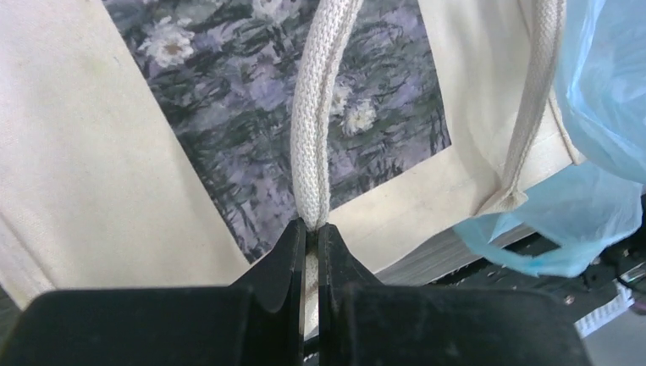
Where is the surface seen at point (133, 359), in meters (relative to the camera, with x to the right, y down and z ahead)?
(-0.016, 0.015, 0.030)

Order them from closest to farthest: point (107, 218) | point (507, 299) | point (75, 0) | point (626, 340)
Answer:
1. point (507, 299)
2. point (75, 0)
3. point (107, 218)
4. point (626, 340)

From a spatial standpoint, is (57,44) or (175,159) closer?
(57,44)

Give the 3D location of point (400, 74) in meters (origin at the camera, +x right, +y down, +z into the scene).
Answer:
(0.053, -0.075, 0.252)

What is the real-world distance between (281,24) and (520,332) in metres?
0.213

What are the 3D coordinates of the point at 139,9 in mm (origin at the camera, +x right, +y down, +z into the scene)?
(-92, -87, 181)

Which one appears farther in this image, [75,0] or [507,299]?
[75,0]

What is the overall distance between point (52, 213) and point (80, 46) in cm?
8.3

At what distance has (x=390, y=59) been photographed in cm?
24.7

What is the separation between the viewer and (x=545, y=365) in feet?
0.099

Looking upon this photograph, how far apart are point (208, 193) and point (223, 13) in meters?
0.102

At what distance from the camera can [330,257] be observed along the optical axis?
0.104 metres

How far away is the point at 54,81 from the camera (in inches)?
6.74

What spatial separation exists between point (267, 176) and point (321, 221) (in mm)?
104

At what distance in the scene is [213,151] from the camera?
0.216 metres

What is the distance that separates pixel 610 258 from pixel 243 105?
0.453 metres

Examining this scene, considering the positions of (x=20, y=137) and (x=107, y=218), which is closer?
(x=20, y=137)

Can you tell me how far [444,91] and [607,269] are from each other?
331 mm

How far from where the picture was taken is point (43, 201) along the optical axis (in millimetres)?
176

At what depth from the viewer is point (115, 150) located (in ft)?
0.624

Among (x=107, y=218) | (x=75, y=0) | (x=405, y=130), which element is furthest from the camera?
(x=405, y=130)

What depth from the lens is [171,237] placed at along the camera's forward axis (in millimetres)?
208

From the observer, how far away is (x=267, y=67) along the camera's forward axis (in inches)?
8.49
